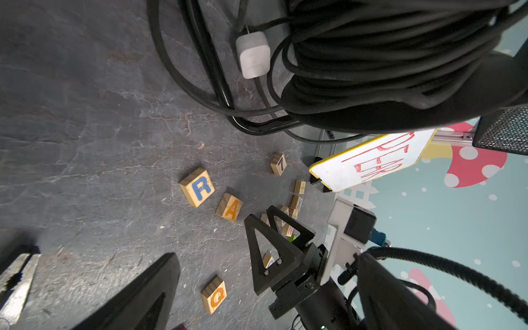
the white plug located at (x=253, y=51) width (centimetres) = 3.7
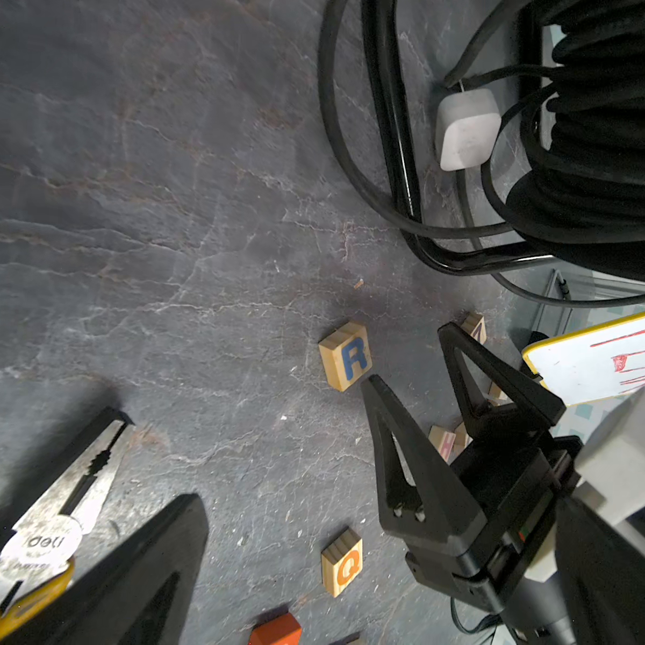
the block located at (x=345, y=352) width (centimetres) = 3.1
